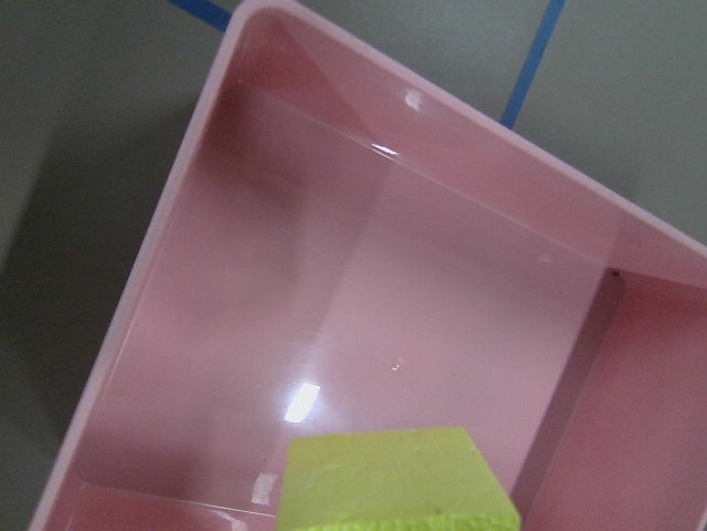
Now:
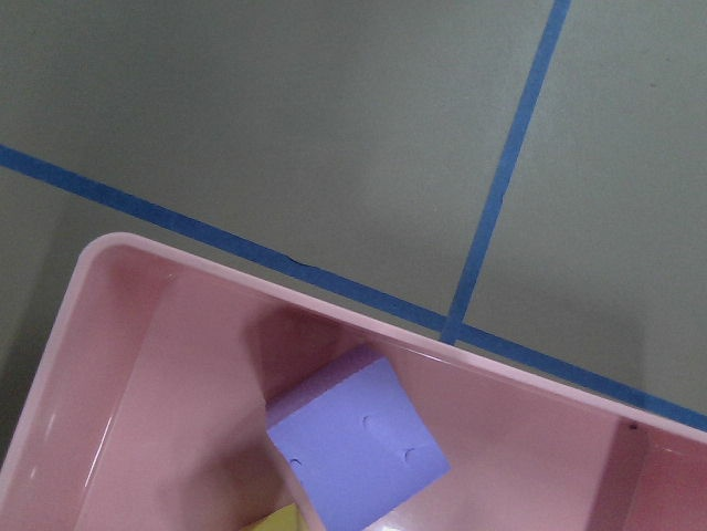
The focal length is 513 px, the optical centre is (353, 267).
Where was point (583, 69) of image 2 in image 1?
out of view
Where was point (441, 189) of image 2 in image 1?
[496, 32]
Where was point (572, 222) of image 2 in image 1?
[600, 84]
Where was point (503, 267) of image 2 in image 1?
[538, 118]
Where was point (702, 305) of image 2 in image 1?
[683, 175]
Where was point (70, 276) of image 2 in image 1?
[121, 70]
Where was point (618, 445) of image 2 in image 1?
[602, 288]
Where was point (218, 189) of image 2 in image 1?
out of view
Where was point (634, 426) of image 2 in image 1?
[617, 273]
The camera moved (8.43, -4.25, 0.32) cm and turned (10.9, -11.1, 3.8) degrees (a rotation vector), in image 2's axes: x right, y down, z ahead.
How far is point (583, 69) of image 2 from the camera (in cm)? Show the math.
Same point in image 1: out of view, so can't triangulate
Depth by eye: about 31.2 cm
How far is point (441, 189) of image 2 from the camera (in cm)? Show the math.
Same point in image 1: (496, 32)
Lens distortion: small
Without the rotation = (496, 32) rotated by (-10.9, 11.1, -3.8) degrees = (583, 118)
Shift in x = 583 - 441 = 142 px
Pixels from centre = 583 - 353 = 230 px
Depth = (focal length * move right - pixels from centre * move ahead) / shift = (513 * 8.43 - 230 * 0.32) / 142 = (4324.59 - 73.6) / 142 = 4250.99 / 142 = 29.9 cm
